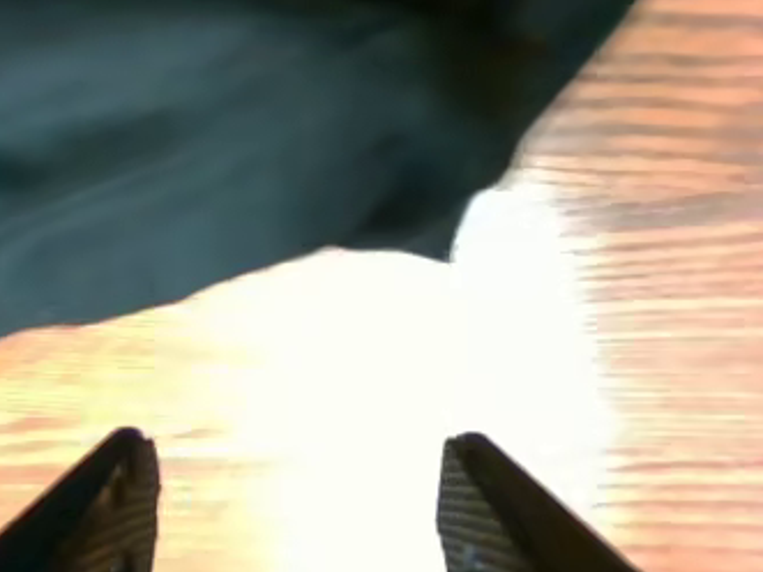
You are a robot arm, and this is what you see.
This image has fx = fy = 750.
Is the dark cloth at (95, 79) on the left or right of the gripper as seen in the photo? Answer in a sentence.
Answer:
In the photo, the dark cloth at (95, 79) is found to the left of the gripper.
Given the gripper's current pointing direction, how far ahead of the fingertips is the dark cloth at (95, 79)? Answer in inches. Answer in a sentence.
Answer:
The remaining forward travel before the fingers are even with the dark cloth at (95, 79) is 4.5 inches.
